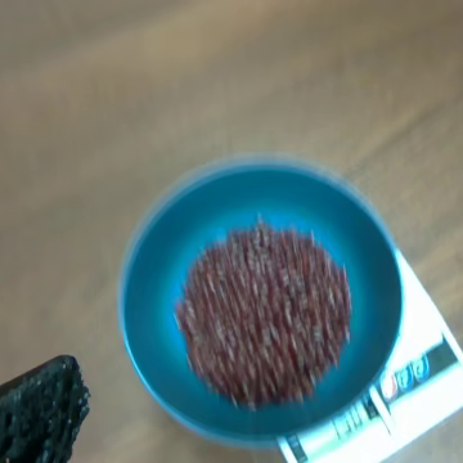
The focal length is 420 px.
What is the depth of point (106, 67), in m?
0.42
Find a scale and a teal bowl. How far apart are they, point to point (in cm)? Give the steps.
Scale: pixel (423, 390), depth ~ 30.9 cm
Teal bowl: pixel (283, 193), depth ~ 30.1 cm
Offset in the image plane ~ 17.9 cm
Depth offset = 30.9 - 30.1 = 0.8 cm
Total distance = sqrt(offset in the image plane**2 + depth offset**2) = sqrt(17.9**2 + 0.8**2) = 17.9 cm
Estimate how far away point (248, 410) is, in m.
0.27
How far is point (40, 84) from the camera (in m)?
0.41
